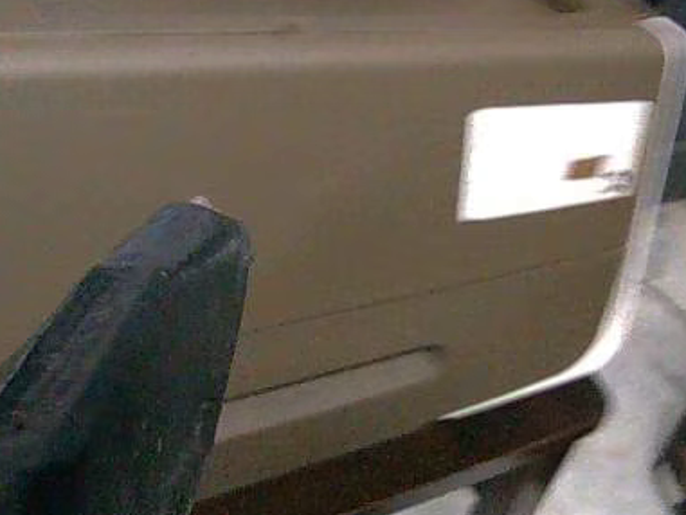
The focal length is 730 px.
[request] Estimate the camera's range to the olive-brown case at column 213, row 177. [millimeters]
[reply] ~277 millimetres
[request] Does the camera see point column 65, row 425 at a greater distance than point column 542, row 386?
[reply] No
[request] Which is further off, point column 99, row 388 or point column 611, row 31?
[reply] Point column 611, row 31
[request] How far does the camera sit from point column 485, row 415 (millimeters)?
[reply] ~457 millimetres
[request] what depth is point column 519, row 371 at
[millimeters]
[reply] ~405 millimetres
